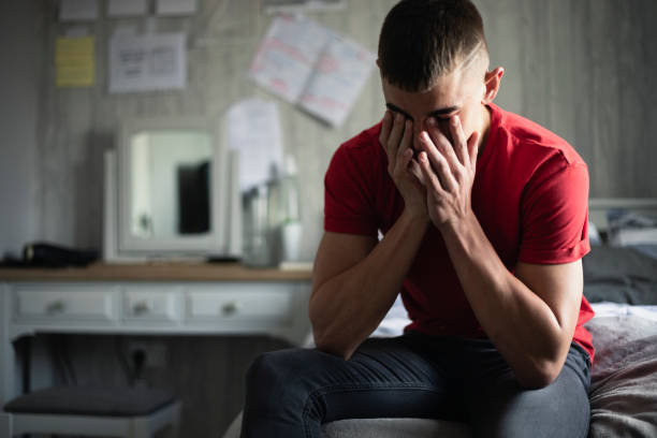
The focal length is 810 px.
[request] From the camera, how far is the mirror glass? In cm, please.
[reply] 209 centimeters
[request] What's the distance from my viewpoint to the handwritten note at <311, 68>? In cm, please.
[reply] 208 centimeters
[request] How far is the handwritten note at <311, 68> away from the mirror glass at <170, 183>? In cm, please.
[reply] 47 centimeters
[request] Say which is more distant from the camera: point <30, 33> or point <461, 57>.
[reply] Point <30, 33>
